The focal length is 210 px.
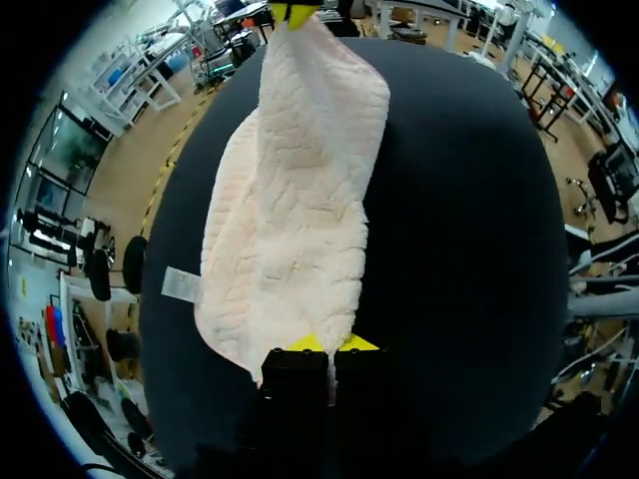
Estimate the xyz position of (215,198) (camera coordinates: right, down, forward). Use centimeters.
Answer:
(-12.5, -5.4, 20.7)

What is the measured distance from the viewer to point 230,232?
7.59 inches

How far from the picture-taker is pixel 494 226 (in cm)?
19.3

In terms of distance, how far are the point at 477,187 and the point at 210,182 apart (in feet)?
1.176

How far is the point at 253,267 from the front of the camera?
0.177 metres

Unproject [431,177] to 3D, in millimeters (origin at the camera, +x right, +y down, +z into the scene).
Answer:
(121, -82, 216)

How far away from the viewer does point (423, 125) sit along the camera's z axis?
9.20 inches

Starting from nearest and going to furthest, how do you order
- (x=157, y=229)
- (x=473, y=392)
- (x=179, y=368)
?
(x=473, y=392)
(x=179, y=368)
(x=157, y=229)

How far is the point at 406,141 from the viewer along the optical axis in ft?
0.758

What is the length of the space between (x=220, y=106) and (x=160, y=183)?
1.569 metres

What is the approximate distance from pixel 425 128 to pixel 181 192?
0.375 m

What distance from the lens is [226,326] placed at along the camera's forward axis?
0.168 meters

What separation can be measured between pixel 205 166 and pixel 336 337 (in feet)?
1.021

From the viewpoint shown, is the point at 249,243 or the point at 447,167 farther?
the point at 447,167

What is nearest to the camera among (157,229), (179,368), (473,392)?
(473,392)

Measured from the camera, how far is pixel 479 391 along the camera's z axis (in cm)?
15.3

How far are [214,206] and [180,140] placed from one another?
189.3cm

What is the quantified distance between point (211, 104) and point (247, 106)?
119 mm

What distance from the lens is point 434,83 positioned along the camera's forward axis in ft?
0.830

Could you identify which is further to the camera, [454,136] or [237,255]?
[454,136]

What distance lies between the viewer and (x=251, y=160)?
215 millimetres

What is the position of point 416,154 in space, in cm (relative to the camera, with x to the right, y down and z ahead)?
(10.8, -11.4, 22.5)
